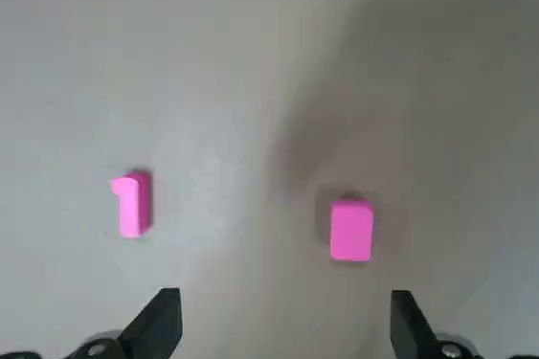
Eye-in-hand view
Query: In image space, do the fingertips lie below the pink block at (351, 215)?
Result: Yes.
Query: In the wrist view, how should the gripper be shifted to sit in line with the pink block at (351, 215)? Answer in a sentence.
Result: Go 32 mm right and 22 mm up.
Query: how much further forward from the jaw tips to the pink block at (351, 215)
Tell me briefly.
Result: Around 54 mm to go.
